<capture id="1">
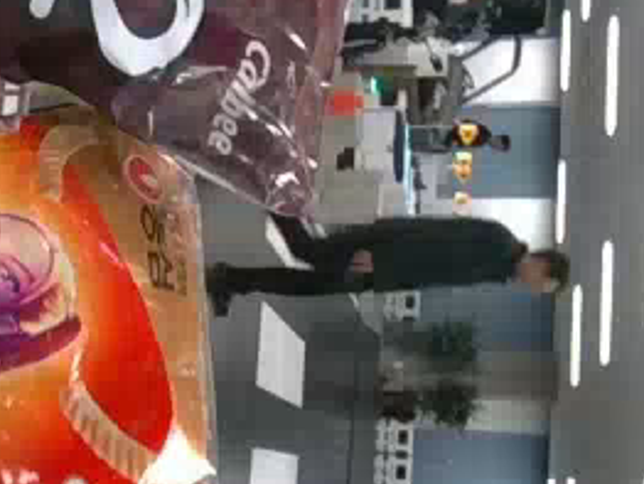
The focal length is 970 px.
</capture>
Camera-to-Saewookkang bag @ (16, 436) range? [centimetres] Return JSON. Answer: {"estimate_cm": 23}
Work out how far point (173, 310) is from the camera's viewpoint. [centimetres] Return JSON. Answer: {"estimate_cm": 27}
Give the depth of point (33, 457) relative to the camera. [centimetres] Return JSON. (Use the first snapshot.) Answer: {"estimate_cm": 23}
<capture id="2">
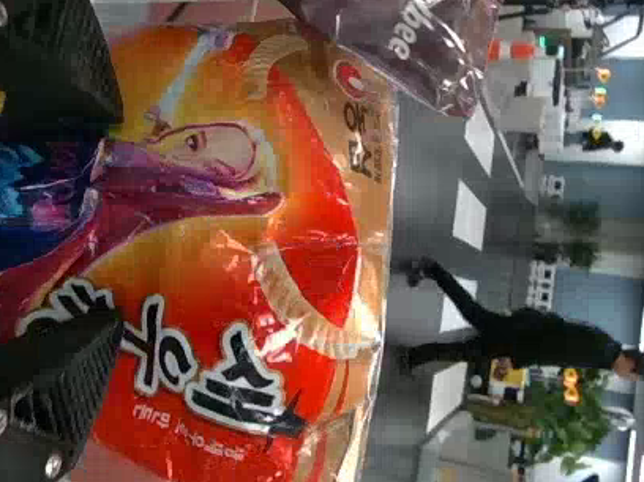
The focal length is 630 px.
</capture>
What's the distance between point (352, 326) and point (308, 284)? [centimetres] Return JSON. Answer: {"estimate_cm": 2}
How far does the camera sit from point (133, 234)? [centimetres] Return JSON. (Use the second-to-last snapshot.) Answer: {"estimate_cm": 27}
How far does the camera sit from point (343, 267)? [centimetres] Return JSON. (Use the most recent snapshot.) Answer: {"estimate_cm": 19}
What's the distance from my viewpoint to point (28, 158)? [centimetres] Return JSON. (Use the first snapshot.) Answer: {"estimate_cm": 26}
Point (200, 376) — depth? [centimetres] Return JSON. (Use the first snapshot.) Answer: {"estimate_cm": 27}
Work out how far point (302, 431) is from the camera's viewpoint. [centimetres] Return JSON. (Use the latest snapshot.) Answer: {"estimate_cm": 18}
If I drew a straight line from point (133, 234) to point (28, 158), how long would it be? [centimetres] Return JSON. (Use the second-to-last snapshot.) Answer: {"estimate_cm": 4}
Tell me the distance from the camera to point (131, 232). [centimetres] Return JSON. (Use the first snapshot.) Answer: {"estimate_cm": 27}
